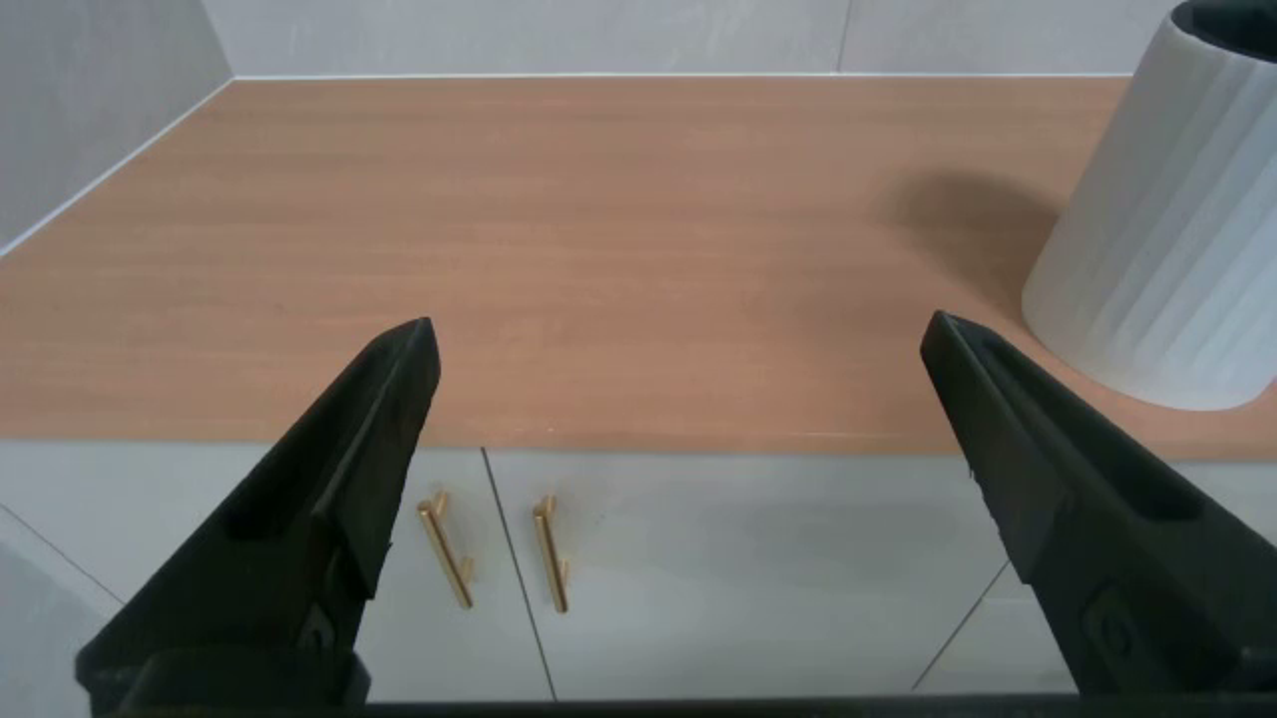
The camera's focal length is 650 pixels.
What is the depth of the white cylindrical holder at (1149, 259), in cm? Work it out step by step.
True size ≈ 20.7 cm
Endpoints: (1149, 46), (1149, 401)
Apparent size = 401 − 46 = 355 px
Distance = focal length × true size ÷ apparent size = 650 × 20.7 ÷ 355 = 37.9 cm
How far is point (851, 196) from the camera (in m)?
0.604
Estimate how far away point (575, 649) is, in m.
0.687
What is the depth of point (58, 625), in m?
0.602
